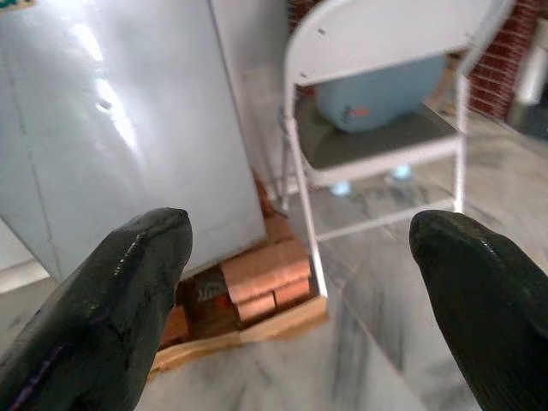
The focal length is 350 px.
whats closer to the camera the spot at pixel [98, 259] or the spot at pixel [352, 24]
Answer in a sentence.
Comparing the spot at pixel [98, 259] with the spot at pixel [352, 24], the nearer to the camera is the spot at pixel [98, 259].

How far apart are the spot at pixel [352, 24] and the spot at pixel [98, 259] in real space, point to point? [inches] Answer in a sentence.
As the crow flies, the spot at pixel [352, 24] to the spot at pixel [98, 259] is 23.2 inches.

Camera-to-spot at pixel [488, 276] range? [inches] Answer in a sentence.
The z-distance from the camera to the spot at pixel [488, 276] is 2.7 inches.

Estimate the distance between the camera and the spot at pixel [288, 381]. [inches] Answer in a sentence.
The depth at the spot at pixel [288, 381] is 31.1 inches.

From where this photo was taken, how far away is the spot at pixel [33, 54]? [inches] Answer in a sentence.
Relative to the camera, the spot at pixel [33, 54] sits at a depth of 18.6 inches.

